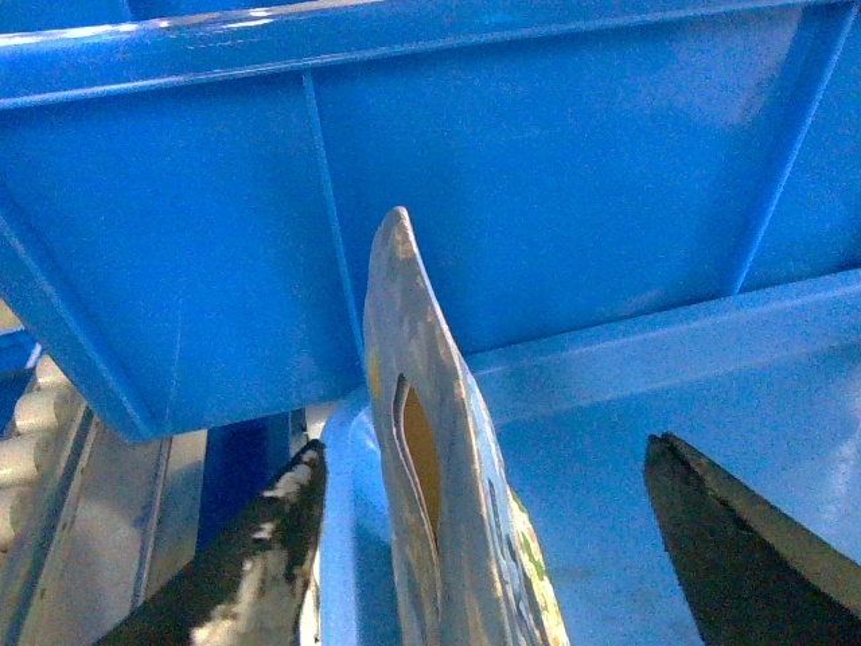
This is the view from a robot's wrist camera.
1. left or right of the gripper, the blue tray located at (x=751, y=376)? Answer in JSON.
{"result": "right"}
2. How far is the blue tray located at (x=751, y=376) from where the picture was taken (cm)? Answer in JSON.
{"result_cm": 27.3}
